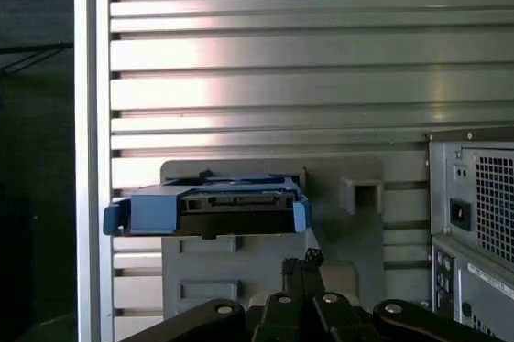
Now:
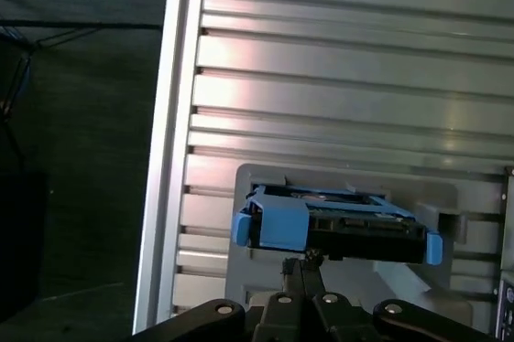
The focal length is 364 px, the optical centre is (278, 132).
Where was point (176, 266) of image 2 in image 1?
[114, 270]
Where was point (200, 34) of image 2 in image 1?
[111, 39]
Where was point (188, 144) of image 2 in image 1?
[112, 149]
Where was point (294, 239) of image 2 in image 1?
[164, 222]
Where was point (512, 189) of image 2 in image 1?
[434, 154]
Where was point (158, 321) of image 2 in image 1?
[102, 326]
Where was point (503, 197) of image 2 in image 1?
[426, 163]
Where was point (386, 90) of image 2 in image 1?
[300, 72]
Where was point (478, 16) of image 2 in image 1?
out of view
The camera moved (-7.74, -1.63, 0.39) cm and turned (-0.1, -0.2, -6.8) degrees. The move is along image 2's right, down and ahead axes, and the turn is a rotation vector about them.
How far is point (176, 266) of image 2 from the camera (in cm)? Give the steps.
Same point in image 1: (114, 270)
Lens distortion: small
Without the rotation = (114, 270) rotated by (0.1, 0.2, 6.8) degrees = (101, 249)
Parallax in x = 101 - 176 = -75 px
Pixels from centre = 101 - 278 = -177 px
Depth = (focal length * move right - pixels from centre * move ahead) / parallax = (364 * (-7.74) - (-177) * 0.39) / (-75) = (-2817.36 - (-69.03)) / (-75) = -2748.33 / (-75) = 36.6 cm
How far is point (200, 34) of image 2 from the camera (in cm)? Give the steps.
Same point in image 1: (111, 39)
Lens distortion: small
Without the rotation = (111, 39) rotated by (0.1, 0.2, 6.8) degrees = (125, 19)
Parallax in x = 125 - 200 = -75 px
Pixels from centre = 125 - 278 = -153 px
Depth = (focal length * move right - pixels from centre * move ahead) / parallax = (364 * (-7.74) - (-153) * 0.39) / (-75) = (-2817.36 - (-59.67)) / (-75) = -2757.69 / (-75) = 36.8 cm
